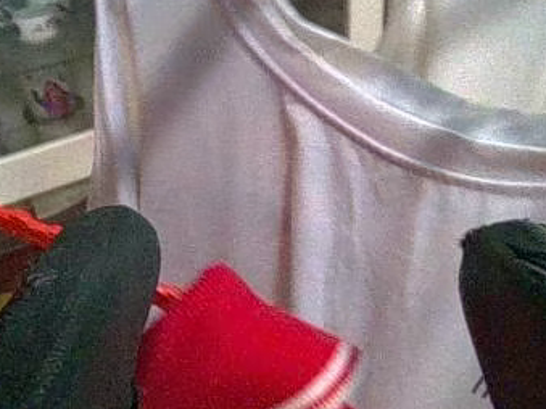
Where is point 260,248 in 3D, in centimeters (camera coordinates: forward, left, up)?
(32.3, 0.7, -2.2)

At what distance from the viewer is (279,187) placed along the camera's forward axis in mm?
305

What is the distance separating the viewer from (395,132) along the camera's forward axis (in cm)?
27.2

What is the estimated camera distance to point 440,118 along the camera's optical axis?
0.27m

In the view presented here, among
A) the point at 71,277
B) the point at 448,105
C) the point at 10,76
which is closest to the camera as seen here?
the point at 71,277

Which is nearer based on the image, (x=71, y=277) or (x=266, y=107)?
(x=71, y=277)

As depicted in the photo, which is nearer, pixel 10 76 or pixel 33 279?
pixel 33 279

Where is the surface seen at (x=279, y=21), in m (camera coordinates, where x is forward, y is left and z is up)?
(0.272, -0.003, 0.076)

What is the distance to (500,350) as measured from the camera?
89 mm

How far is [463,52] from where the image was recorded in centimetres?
41.8

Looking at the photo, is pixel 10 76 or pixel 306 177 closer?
pixel 306 177

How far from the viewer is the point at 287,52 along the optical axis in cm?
27.7

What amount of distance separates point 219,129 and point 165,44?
47 mm

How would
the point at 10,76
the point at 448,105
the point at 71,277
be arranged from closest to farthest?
1. the point at 71,277
2. the point at 448,105
3. the point at 10,76

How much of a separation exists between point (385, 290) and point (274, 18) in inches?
5.14

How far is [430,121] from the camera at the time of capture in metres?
0.27

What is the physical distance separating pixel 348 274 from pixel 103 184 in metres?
0.14

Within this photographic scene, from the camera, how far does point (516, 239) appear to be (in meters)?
0.09

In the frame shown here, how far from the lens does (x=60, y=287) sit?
0.241 feet

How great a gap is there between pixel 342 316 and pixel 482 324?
0.22 meters

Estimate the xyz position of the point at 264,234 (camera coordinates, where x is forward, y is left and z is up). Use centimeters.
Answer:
(31.8, 0.4, -1.5)

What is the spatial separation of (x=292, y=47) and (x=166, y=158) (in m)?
0.09

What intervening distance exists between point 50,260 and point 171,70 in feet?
0.78
